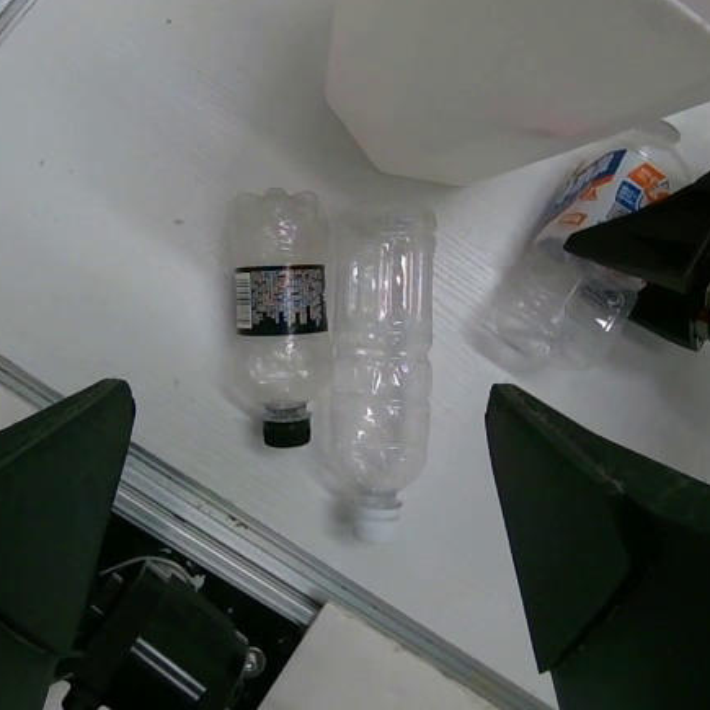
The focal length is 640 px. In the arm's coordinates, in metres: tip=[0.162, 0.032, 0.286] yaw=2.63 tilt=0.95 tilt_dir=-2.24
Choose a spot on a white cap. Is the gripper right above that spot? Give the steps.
White cap: at (371, 523)
Where the gripper would land: (236, 370)
Gap right in the picture ≈ 0.082 m
Gap up in the picture ≈ -0.094 m
Picture right, in the arm's axes = (cos(yaw), sin(yaw)) = (cos(2.63), sin(2.63)) = (-0.872, 0.490)
Picture up, in the arm's axes = (-sin(yaw), cos(yaw)) = (-0.490, -0.872)
Move = gap right · picture right + gap up · picture up = 0.082 · (-0.872, 0.490) + (-0.094) · (-0.490, -0.872) = (-0.025, 0.122) m
Target = tip + move = (0.162, 0.032) + (-0.025, 0.122) = (0.137, 0.154) m
Length of the move = √((-0.025)² + 0.122²) = 0.125 m
Lined up (within 0.02 m)? 0.125 ≥ 0.02, so no
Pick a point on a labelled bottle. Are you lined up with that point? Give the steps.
Labelled bottle: at (278, 229)
Where the gripper would land: (236, 370)
Gap right in the picture ≈ 0.022 m
Gap up in the picture ≈ 0.083 m
Picture right, in the arm's axes = (cos(yaw), sin(yaw)) = (cos(2.63), sin(2.63)) = (-0.872, 0.490)
Picture up, in the arm's axes = (-sin(yaw), cos(yaw)) = (-0.490, -0.872)
Move = gap right · picture right + gap up · picture up = 0.022 · (-0.872, 0.490) + 0.083 · (-0.490, -0.872) = (-0.060, -0.062) m
Target = tip + move = (0.162, 0.032) + (-0.060, -0.062) = (0.102, -0.030) m
Length of the move = √((-0.060)² + (-0.062)²) = 0.086 m
Lined up (within 0.02 m)? 0.086 ≥ 0.02, so no
